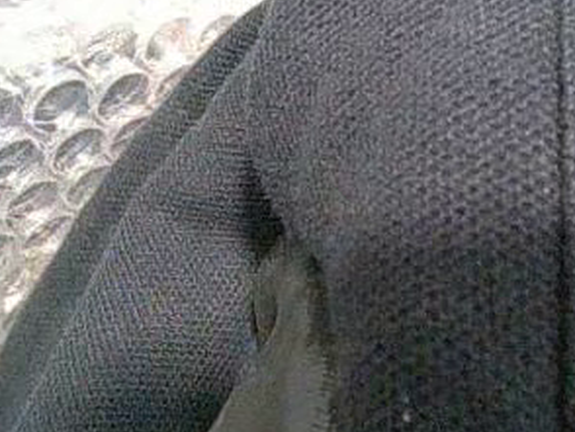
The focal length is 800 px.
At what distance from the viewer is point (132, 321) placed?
0.094 metres

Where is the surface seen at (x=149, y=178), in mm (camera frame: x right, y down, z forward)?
(-18, -5, 109)

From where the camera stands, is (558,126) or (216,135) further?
(216,135)

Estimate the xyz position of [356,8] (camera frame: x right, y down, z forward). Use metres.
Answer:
(0.006, -0.019, 0.071)

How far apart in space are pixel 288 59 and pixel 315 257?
0.77 inches

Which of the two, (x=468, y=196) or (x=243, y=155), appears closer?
(x=468, y=196)

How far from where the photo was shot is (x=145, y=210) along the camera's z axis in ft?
0.338

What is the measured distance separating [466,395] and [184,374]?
0.046 metres

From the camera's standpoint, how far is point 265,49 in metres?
0.078

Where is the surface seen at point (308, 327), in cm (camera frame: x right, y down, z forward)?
(0.2, 0.9, 6.8)

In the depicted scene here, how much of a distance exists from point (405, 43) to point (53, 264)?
2.85 inches

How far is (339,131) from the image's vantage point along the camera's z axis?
2.61 inches

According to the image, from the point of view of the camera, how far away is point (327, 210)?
6.4 centimetres

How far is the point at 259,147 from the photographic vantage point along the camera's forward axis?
8.3 centimetres

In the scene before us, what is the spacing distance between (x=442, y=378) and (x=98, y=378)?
0.050m

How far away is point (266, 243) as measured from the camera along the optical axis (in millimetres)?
101

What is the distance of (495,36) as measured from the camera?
0.059m

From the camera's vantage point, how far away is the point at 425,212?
5.5 centimetres

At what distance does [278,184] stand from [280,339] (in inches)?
0.64

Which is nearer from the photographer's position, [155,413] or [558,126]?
[558,126]
